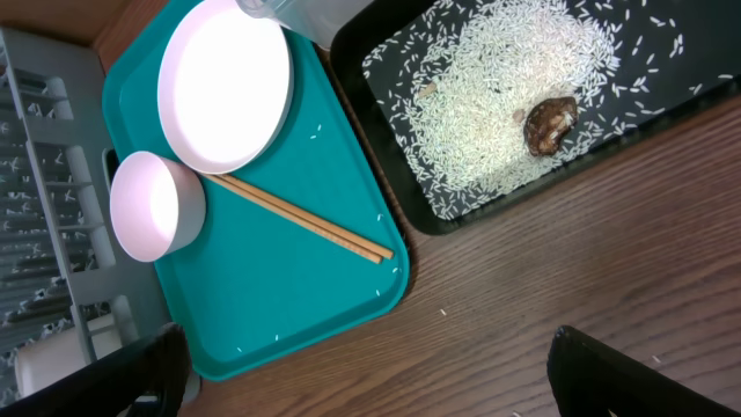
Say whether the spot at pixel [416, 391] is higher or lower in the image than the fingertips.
Lower
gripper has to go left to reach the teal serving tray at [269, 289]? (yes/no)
Yes
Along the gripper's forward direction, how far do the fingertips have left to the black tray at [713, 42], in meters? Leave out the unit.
0.185
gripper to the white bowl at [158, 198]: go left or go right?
left
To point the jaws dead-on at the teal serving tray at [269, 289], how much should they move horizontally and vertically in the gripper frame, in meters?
left: 0.104, down: 0.169
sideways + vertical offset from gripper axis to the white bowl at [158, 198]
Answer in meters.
left: 0.250, down: 0.104
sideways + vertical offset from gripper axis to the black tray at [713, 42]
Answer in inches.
right: 8.5, up: 2.7
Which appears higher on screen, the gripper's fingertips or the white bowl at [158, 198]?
The white bowl at [158, 198]
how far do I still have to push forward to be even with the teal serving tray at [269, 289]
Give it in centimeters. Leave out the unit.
24.9
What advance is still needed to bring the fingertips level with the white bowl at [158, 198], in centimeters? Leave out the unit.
33.4
